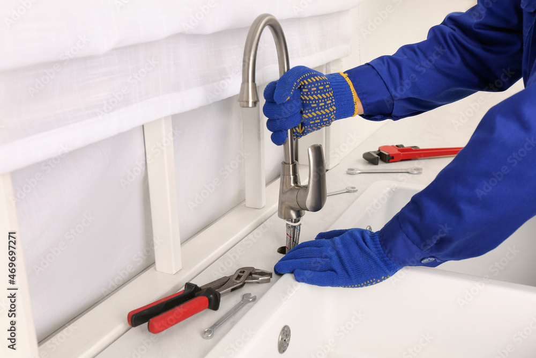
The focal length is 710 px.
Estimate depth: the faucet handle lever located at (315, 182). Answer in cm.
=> ~110.9 cm
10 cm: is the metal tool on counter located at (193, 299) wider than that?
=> no
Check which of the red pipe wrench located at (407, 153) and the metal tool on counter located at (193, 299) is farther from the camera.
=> the red pipe wrench
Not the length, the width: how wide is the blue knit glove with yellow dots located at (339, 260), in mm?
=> ~87 mm
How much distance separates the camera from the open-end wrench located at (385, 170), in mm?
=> ~1584 mm
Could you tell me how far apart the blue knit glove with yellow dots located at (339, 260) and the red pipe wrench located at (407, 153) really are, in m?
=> ~0.643 m
